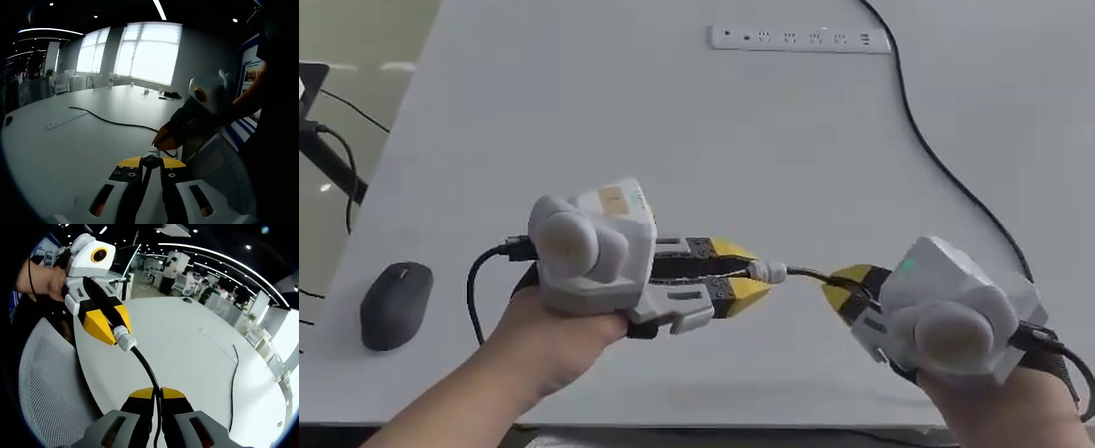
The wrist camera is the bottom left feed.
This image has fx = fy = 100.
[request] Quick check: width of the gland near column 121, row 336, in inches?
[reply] About 0.7 in.
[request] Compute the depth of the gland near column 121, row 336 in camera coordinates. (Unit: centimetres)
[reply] About 10.8 cm.
